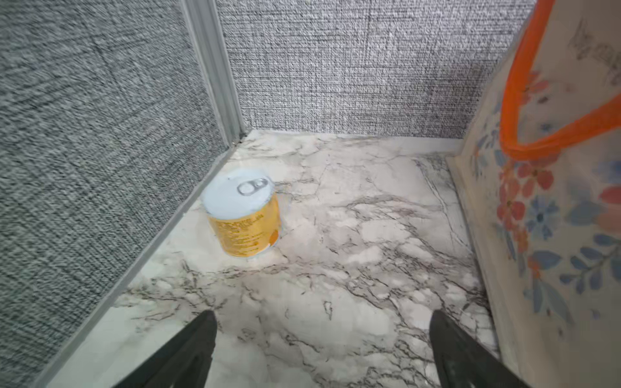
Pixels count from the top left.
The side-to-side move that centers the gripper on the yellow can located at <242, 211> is 0.072 m left.
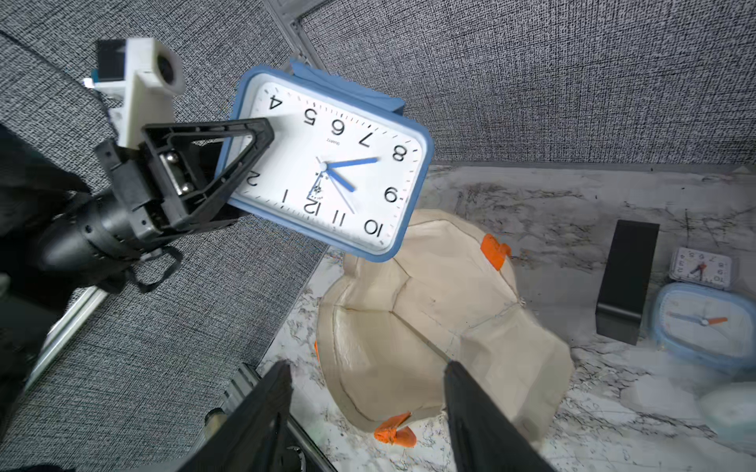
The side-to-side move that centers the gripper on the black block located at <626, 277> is 0.340 m right.
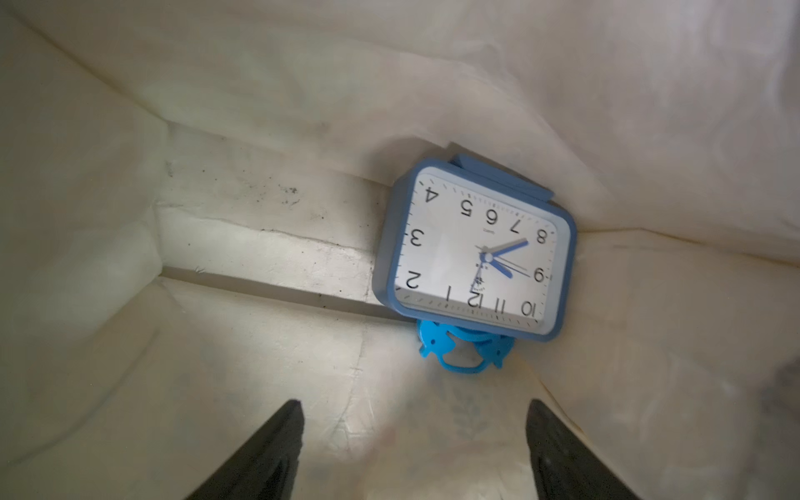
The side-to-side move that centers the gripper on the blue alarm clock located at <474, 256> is 0.047 m right.
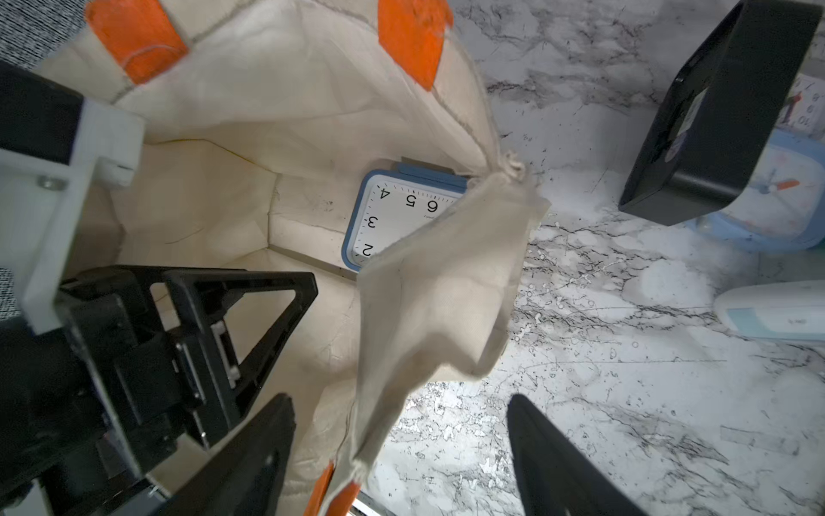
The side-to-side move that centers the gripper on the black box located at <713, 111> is 0.222 m right.
